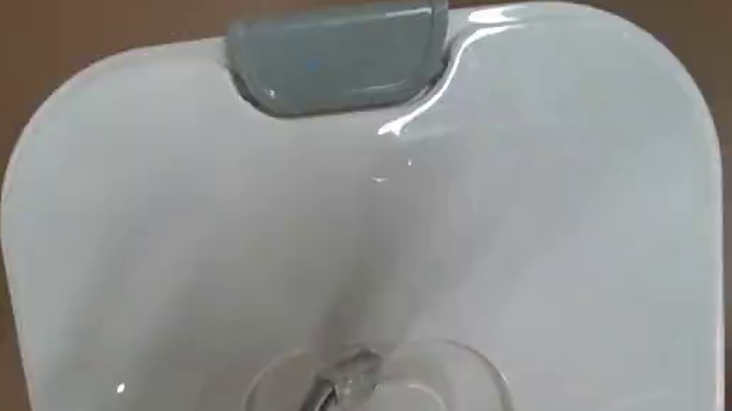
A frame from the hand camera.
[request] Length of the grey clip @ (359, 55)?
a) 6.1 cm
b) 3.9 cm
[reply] a) 6.1 cm
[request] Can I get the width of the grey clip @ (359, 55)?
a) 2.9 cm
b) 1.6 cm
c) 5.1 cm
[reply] a) 2.9 cm
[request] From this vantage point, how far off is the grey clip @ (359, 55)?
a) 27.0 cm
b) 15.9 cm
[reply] b) 15.9 cm
